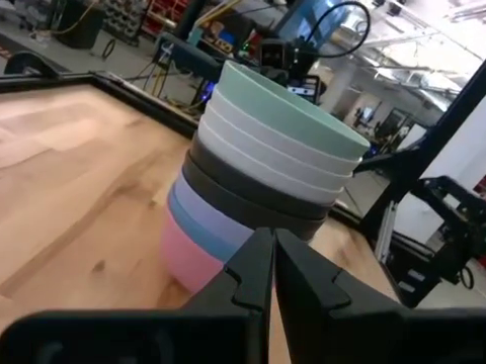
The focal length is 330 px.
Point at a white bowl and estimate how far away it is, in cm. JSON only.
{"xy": [311, 156], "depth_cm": 23.5}
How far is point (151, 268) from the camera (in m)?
0.28
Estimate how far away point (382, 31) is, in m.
4.25
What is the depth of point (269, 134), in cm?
23.3
